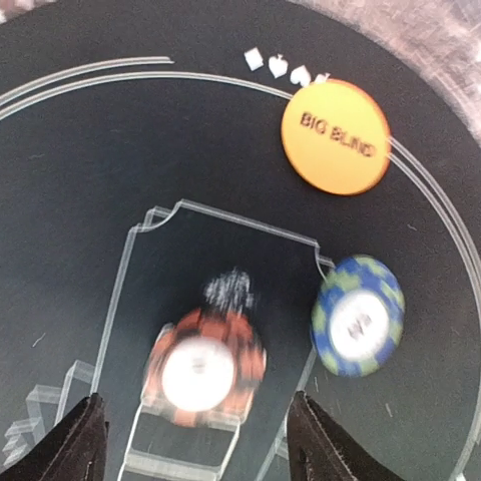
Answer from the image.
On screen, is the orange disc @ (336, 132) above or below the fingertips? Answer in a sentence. The orange disc @ (336, 132) appears above the fingertips in the frame.
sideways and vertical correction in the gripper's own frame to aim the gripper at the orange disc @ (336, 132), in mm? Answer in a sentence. Move 57 millimeters right and 72 millimeters up.
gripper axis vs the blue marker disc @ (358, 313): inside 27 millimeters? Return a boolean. false
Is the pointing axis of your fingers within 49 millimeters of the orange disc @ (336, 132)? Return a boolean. false
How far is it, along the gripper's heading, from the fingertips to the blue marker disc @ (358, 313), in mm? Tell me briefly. Estimated 37 millimeters.
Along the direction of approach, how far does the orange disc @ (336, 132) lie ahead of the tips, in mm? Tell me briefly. Approximately 74 millimeters.
